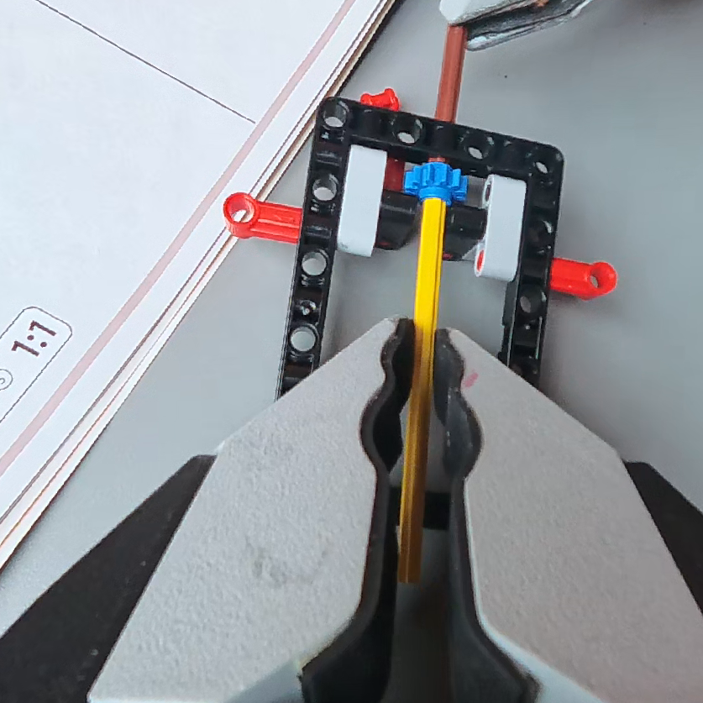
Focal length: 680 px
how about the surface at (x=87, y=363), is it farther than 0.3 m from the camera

no

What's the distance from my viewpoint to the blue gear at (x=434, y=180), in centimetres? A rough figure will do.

15

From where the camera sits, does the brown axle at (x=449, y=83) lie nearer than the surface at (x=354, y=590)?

no

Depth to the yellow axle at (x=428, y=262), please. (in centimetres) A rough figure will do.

15

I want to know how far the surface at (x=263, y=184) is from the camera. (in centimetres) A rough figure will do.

17

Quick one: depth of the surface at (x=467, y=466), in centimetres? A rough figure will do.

10

